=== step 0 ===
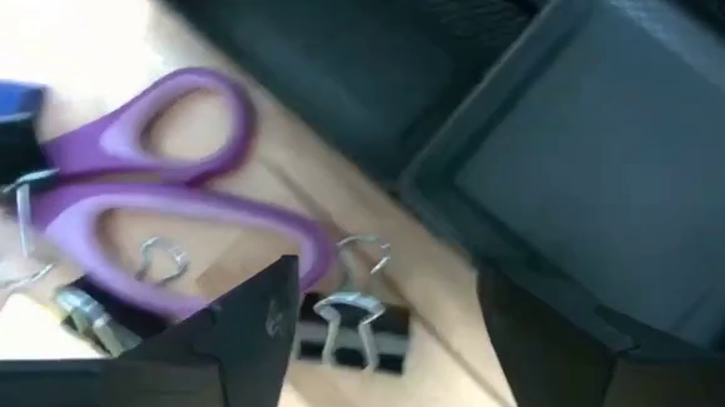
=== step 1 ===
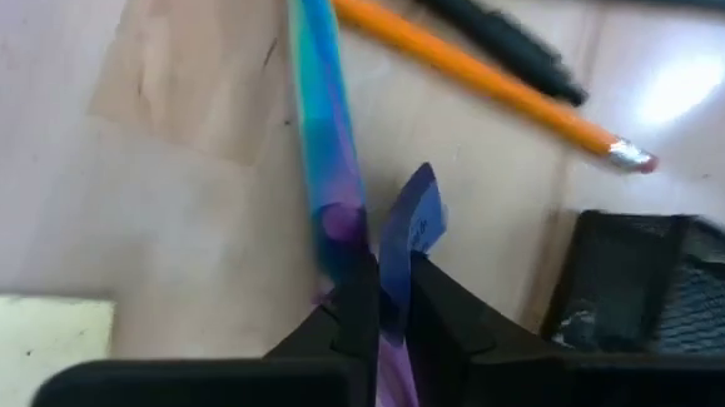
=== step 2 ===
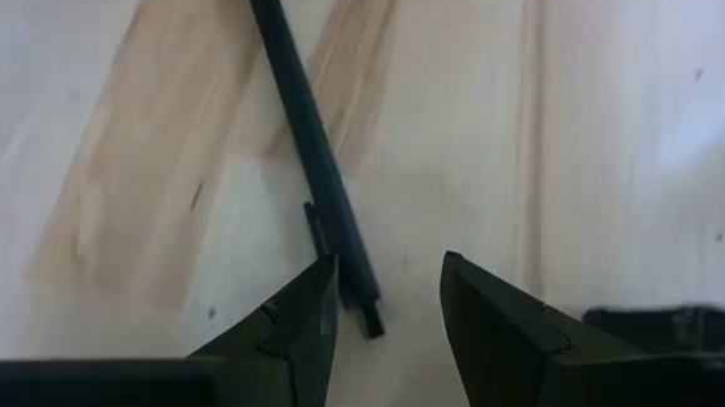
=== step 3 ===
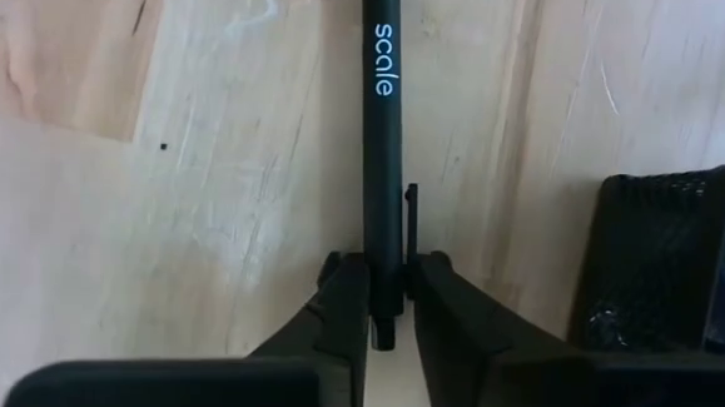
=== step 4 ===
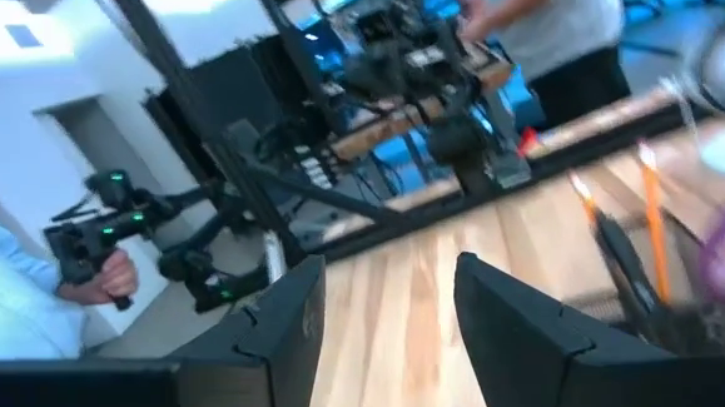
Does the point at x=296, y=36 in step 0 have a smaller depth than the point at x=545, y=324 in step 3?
no
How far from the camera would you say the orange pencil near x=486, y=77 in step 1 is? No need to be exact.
roughly 5 inches
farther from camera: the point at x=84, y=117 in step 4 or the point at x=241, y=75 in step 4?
the point at x=84, y=117 in step 4
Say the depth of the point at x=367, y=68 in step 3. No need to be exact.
roughly 4 inches
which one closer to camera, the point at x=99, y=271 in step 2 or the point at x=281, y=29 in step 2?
the point at x=99, y=271 in step 2
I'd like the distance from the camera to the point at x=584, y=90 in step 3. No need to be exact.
roughly 4 inches
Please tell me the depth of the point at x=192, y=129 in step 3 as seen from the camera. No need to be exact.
roughly 4 inches
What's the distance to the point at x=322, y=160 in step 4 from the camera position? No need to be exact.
roughly 76 inches
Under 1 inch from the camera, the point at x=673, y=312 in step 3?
no
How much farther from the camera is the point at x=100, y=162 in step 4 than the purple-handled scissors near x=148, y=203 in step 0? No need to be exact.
166 inches
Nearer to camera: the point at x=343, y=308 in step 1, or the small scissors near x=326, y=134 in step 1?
the point at x=343, y=308 in step 1
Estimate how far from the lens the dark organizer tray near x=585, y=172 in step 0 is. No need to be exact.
roughly 5 inches
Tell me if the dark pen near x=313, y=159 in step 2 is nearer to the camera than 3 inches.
no
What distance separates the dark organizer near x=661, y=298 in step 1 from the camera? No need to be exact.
roughly 5 inches
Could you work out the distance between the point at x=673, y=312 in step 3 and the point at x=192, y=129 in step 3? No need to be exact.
roughly 4 inches
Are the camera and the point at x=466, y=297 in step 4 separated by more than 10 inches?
no
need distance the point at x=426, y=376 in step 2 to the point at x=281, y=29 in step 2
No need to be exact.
roughly 5 inches
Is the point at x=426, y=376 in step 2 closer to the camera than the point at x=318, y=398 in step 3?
no
